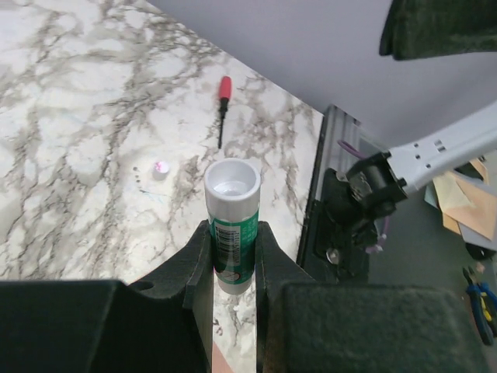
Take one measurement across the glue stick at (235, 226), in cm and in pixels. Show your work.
True size ≈ 1.7 cm
Opposite edges: (210, 226), (257, 226)
Apparent size = 257 − 210 = 47 px
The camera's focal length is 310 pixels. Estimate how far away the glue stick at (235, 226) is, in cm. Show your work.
Distance from the camera = focal length × true size / apparent size = 310 × 1.7 / 47 = 11.2 cm
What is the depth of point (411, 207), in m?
0.68
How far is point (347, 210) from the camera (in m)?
0.51
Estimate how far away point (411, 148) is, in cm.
42.6
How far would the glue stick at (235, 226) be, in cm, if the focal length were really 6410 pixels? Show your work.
Distance from the camera = focal length × true size / apparent size = 6410 × 1.7 / 47 = 231.9 cm
